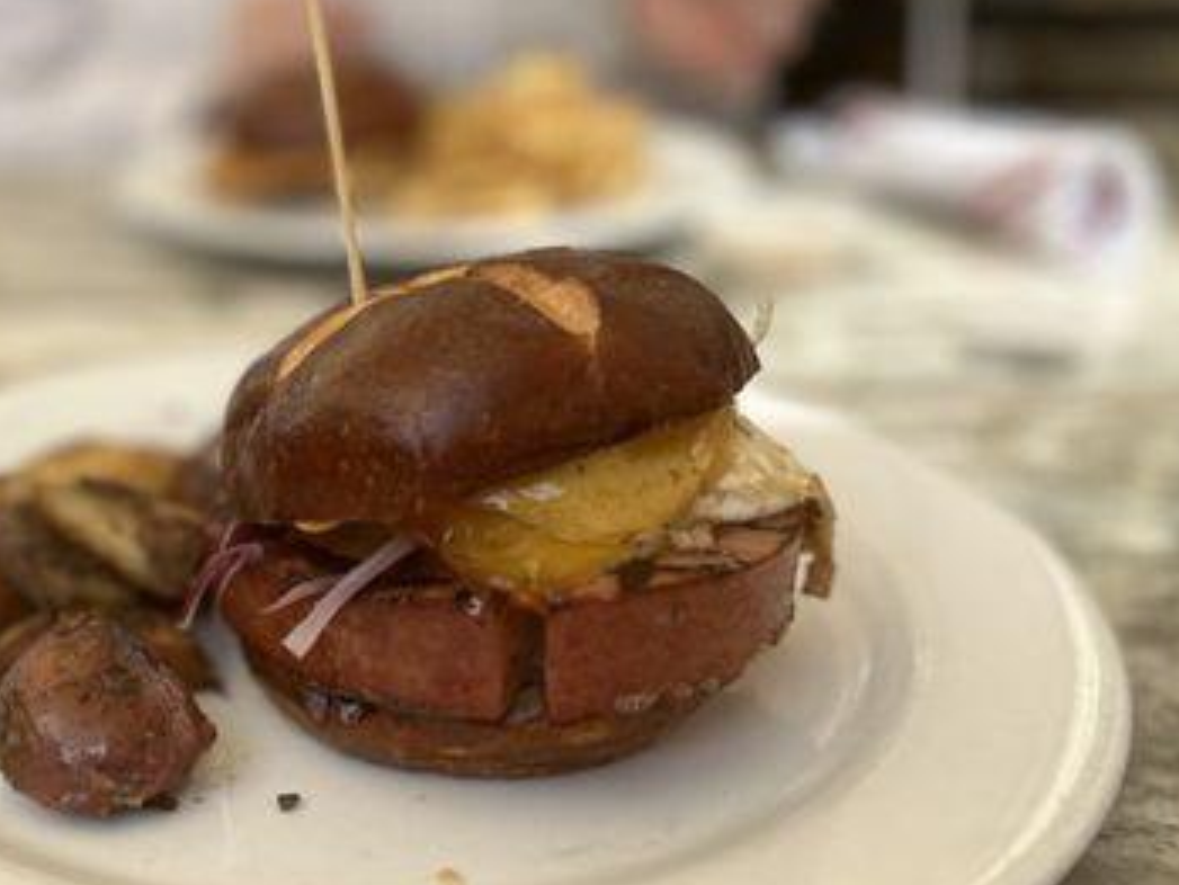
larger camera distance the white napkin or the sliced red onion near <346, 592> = white napkin
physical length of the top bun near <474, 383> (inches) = 3.8
